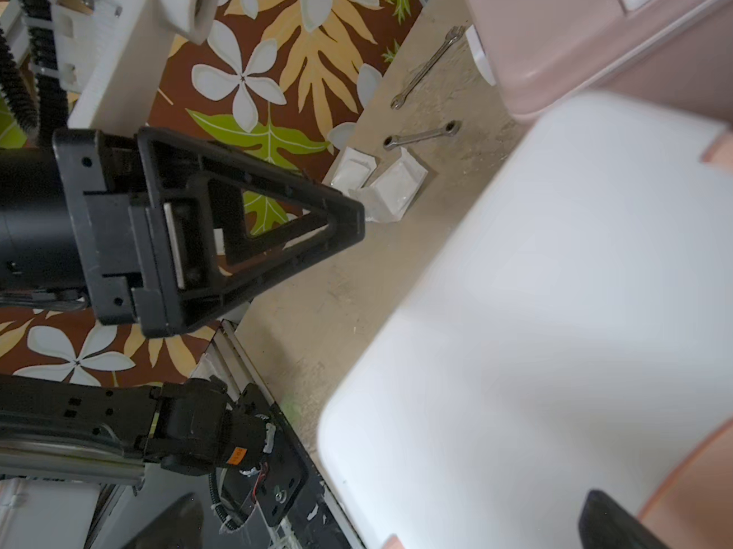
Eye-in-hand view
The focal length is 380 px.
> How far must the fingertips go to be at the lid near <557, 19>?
about 26.8 centimetres
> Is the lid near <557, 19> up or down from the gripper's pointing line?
up
